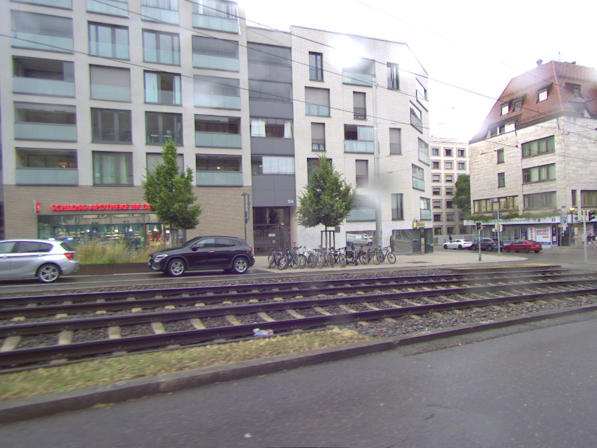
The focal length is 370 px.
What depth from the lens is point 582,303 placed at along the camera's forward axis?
7.38m

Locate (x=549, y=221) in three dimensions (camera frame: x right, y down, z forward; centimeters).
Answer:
(2775, -30, 3992)

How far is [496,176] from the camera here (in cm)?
4999

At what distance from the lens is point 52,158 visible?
2690 centimetres

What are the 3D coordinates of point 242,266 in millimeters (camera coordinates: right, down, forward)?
(-2464, 1817, 16295)

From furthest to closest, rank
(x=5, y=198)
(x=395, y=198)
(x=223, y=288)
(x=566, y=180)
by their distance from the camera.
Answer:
(x=566, y=180) > (x=395, y=198) > (x=5, y=198) > (x=223, y=288)

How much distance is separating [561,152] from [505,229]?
40.0 feet

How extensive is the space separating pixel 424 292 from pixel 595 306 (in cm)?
359

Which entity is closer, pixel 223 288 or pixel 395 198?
pixel 223 288

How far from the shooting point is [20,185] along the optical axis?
24.2 m

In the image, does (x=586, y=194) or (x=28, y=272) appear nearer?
(x=28, y=272)

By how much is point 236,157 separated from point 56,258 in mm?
18672

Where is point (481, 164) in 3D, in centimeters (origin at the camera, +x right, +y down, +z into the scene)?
(2630, -814, 5205)

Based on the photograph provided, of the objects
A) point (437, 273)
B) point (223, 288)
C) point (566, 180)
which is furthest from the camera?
point (566, 180)

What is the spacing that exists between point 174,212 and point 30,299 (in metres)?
11.7

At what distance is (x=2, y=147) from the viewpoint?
2397 centimetres

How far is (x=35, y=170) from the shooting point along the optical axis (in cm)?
2453

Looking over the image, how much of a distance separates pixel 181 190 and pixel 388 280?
495 inches

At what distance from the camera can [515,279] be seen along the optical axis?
534 inches

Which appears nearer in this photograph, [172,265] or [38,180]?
[172,265]

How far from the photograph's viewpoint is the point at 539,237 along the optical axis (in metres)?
44.2

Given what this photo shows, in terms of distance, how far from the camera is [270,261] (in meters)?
19.1

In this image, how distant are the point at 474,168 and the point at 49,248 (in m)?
54.0
